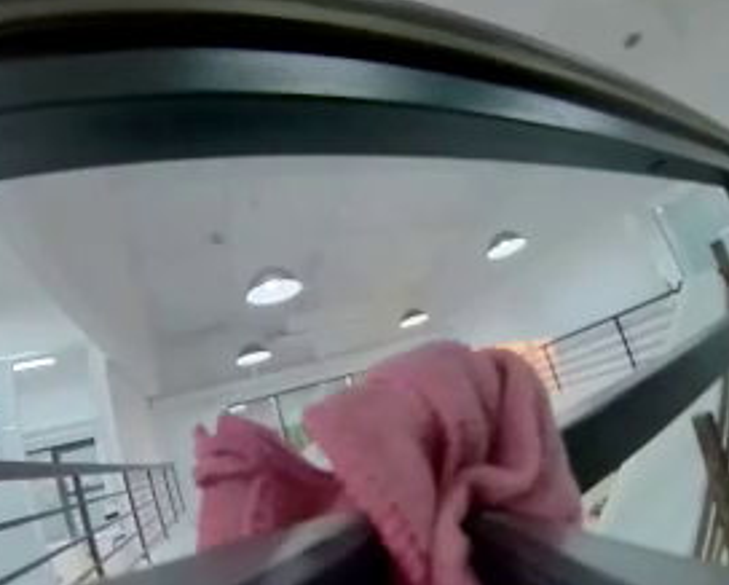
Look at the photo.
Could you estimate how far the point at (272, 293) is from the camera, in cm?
About 360.0 cm.

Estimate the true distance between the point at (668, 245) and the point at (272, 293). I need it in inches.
About 206.9 in.

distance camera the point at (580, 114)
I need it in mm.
About 220 mm.

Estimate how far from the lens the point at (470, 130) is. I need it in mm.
About 200 mm.

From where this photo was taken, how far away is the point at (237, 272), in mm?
About 4499 mm.

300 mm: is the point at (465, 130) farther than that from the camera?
No.

